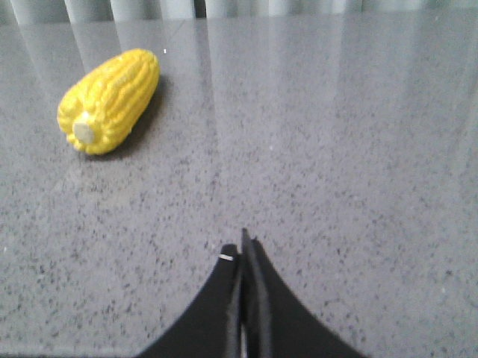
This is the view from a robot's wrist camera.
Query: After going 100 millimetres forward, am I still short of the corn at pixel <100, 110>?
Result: Yes
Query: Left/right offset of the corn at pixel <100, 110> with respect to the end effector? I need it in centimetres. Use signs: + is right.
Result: -9.9
